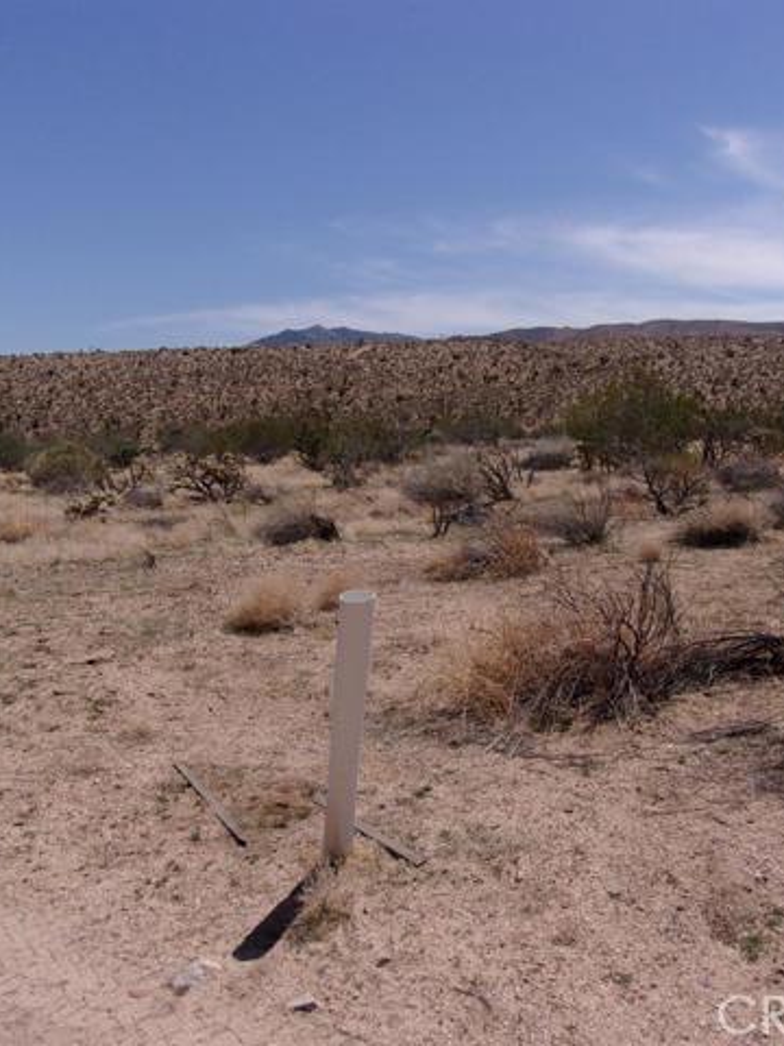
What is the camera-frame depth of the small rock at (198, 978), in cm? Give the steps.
Edge pixels: (170, 990), (217, 960)
Actual size across the view ≈ 23.7 cm
Size in pixels = √((217 − 170)² + (990 − 960)²) = 56 px
Focal length ≈ 1040 px
Depth = focal length × actual size / size in pixels = 1040 × 23.7 / 56 = 440.1 cm
